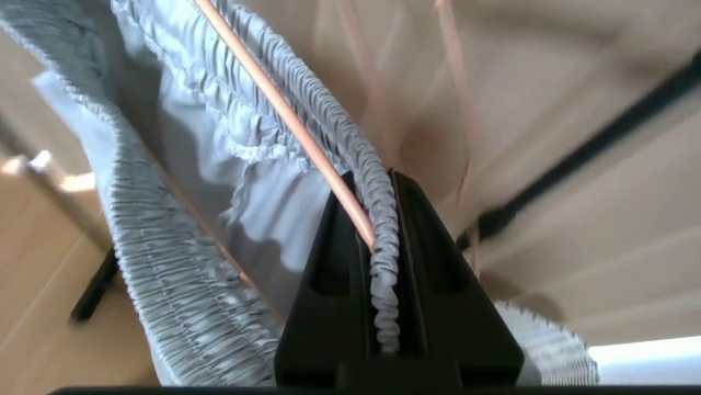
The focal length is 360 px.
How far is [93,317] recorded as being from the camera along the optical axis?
0.973 metres

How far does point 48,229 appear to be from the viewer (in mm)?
1046

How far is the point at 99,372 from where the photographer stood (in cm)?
92.1

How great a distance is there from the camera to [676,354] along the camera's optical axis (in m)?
0.926

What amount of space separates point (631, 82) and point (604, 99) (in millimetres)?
35

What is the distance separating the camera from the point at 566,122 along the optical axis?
0.538m

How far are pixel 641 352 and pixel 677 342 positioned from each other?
0.111m

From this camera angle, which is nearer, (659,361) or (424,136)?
(424,136)

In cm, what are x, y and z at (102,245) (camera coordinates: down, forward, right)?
(14.1, 106.1, -74.2)

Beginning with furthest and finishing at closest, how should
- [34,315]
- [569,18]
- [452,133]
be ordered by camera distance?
[34,315], [452,133], [569,18]

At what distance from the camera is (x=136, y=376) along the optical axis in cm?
93.6

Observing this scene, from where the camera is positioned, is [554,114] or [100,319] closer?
[554,114]

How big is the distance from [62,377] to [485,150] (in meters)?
1.147

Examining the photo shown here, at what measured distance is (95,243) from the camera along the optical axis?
1.057 metres

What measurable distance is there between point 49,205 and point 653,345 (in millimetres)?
1809

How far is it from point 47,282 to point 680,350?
172.1 cm

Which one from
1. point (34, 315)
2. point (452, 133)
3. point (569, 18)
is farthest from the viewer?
point (34, 315)

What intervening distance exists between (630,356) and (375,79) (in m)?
1.135

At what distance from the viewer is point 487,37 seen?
1.463ft

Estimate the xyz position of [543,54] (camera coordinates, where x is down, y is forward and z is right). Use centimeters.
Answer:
(-18.4, 45.0, 24.9)

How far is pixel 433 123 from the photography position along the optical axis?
0.583m

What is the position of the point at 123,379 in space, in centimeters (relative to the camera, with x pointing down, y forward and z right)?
(47.8, 93.0, -59.7)
